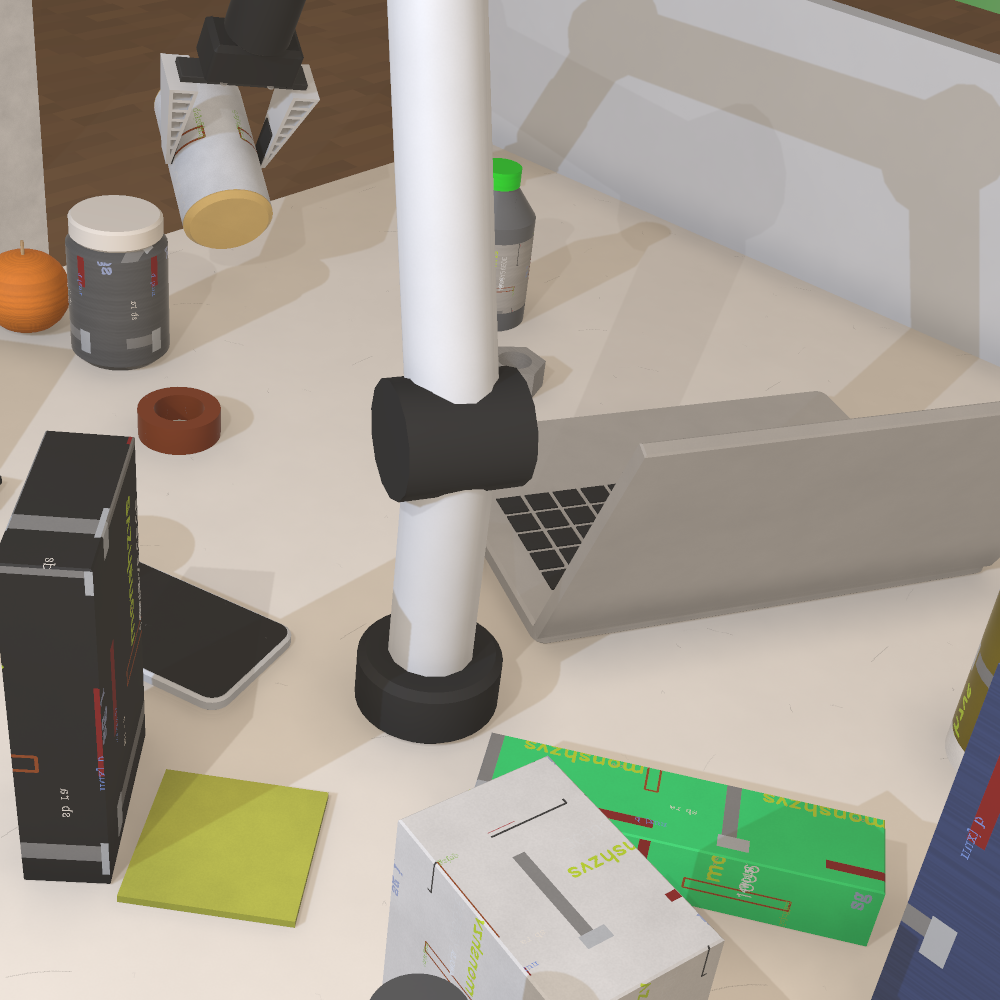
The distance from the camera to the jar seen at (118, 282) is 100.7cm.
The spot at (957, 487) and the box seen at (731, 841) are 25.2cm apart.
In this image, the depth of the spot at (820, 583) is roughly 89.8cm.
